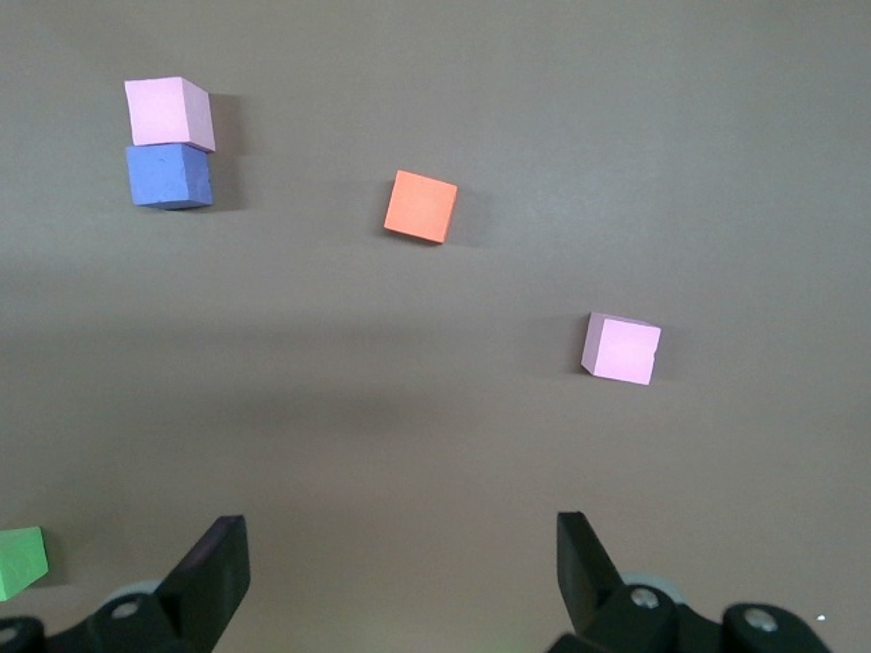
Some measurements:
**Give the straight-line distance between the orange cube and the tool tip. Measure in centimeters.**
Roughly 41.3 centimetres

